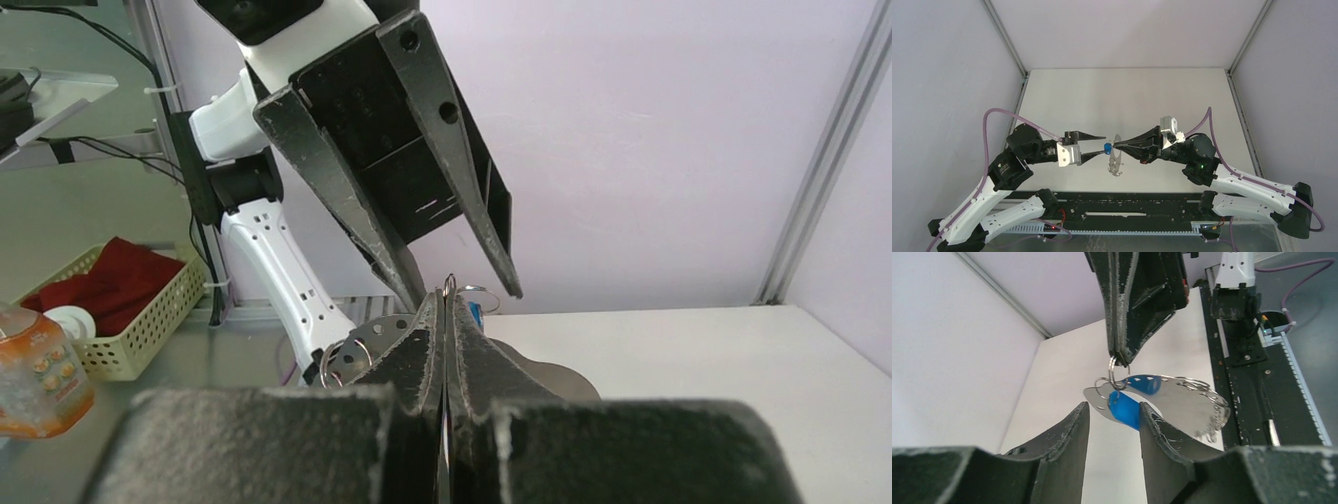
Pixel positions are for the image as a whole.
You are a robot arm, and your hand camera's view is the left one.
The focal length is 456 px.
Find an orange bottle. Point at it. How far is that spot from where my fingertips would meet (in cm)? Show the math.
Where the fingertips would meet: pixel (444, 303), depth ≈ 14.9 cm
Orange bottle: pixel (36, 367), depth ≈ 50.9 cm
Ahead = object depth − fingertip depth = 50.9 − 14.9 = 36.0 cm
Right of the fingertips ≈ -46.7 cm
Down from the fingertips ≈ 11.4 cm
Straight-line distance = √(ahead² + right² + down²) = √(36.0² + (-46.7)² + 11.4²) = 60.1 cm
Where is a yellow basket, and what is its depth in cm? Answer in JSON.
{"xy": [127, 335], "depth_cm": 61.5}
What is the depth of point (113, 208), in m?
0.81
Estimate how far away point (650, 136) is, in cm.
73.0
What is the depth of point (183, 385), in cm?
63.6
